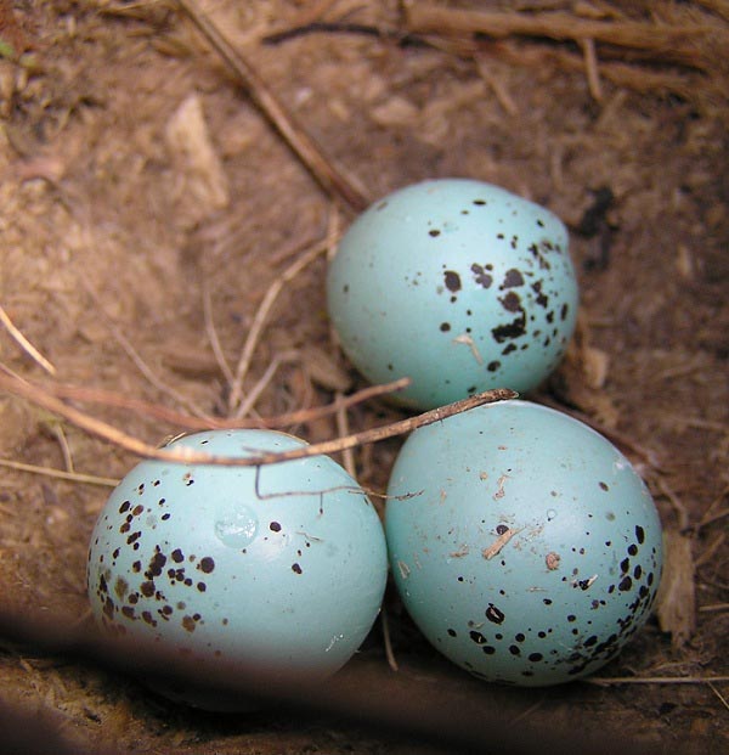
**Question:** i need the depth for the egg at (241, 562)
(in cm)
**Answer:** 8 cm

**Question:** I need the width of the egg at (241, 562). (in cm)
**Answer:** 2 cm

